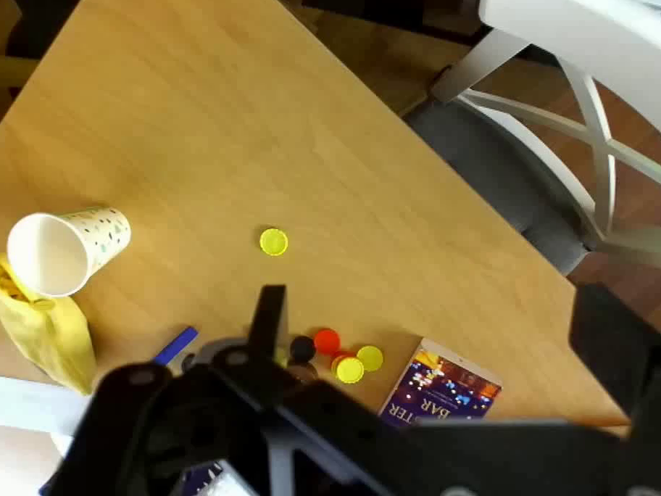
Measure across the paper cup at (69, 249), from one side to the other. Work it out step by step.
True span ≈ 8.3 cm
Edge pixels: (66, 213), (73, 293)
Span in the image = √((73 - 66)² + (293 - 213)²) = 80 px
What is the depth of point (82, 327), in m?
0.66
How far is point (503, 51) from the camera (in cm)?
60.1
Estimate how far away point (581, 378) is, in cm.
60.2
